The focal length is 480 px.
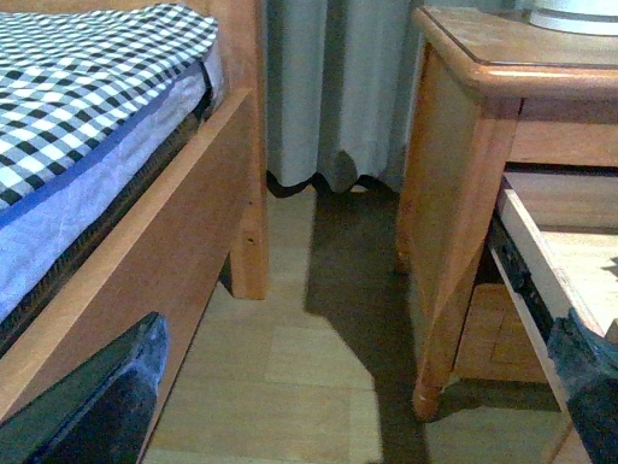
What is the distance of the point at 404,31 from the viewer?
971 millimetres

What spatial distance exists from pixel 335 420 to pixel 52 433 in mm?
639

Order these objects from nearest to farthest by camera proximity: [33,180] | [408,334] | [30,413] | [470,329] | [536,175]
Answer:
[30,413], [33,180], [536,175], [470,329], [408,334]

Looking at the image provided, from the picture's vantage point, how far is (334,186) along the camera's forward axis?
46.13 inches

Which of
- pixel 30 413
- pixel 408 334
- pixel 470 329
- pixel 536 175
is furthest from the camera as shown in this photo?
pixel 408 334

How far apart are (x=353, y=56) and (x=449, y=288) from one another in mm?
618

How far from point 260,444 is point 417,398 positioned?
0.217 meters

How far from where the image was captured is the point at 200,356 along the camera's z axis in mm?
742

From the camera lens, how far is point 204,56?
537mm

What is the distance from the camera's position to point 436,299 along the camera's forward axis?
0.546 m

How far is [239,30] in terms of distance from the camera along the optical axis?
62.1cm

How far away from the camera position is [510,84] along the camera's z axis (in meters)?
0.400

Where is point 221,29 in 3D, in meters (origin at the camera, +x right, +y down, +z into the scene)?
(-0.114, -0.262, 0.621)

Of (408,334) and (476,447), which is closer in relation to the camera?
(476,447)

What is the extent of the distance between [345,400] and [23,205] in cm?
54.2

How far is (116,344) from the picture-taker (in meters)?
0.088

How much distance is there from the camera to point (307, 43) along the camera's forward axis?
0.952 m

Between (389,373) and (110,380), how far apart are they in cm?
69.7

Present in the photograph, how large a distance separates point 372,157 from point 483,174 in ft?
2.246

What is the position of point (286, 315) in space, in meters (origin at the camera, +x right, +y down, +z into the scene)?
(-0.039, 0.144, 0.835)

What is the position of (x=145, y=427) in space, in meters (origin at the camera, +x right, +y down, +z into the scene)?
(-0.032, 0.038, 0.093)

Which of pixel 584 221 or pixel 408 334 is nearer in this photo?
pixel 584 221

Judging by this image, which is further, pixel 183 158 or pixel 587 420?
pixel 183 158
